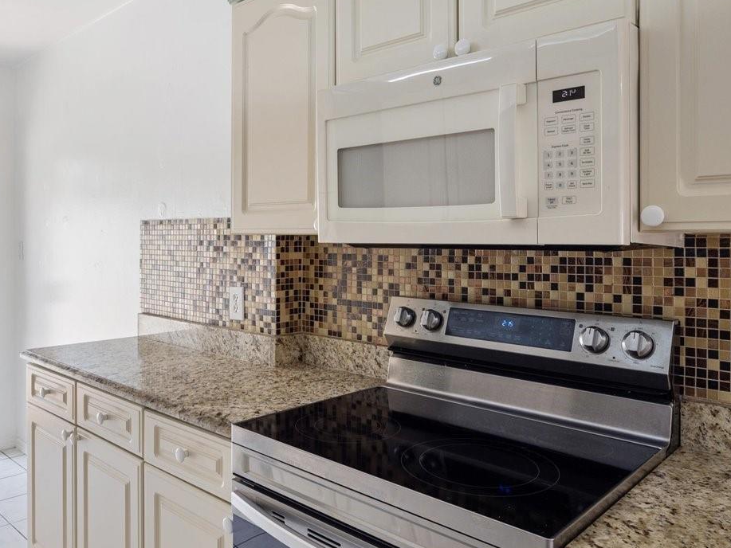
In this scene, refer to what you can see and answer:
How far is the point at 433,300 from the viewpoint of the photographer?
1846 millimetres

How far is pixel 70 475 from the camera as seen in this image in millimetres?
2180

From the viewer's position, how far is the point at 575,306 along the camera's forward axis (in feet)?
5.33

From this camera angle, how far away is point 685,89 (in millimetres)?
1167

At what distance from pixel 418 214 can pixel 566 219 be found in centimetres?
36

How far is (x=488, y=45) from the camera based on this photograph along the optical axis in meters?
1.40

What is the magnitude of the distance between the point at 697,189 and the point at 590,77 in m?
0.28

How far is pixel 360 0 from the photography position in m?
1.65

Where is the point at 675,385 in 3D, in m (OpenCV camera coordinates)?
(0.67, 0.24, 1.48)

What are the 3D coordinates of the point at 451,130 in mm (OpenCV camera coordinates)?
(188, -322, 1419)

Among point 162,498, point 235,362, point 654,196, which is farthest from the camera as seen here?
point 235,362

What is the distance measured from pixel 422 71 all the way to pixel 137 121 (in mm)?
1838

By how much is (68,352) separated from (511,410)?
1.69 m

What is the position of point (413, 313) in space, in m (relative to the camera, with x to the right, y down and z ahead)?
(0.13, 0.11, 1.86)

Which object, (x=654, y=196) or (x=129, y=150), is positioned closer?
(x=654, y=196)

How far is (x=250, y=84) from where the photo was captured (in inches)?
77.4

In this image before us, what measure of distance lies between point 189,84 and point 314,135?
1.01 meters

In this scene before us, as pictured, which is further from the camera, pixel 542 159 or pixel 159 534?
pixel 159 534

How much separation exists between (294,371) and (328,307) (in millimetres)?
243

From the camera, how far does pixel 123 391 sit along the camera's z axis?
1.87 m

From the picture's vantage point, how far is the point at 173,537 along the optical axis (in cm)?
175

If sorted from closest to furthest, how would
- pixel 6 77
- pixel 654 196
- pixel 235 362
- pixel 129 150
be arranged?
pixel 654 196
pixel 235 362
pixel 129 150
pixel 6 77

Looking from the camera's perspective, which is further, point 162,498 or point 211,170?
point 211,170
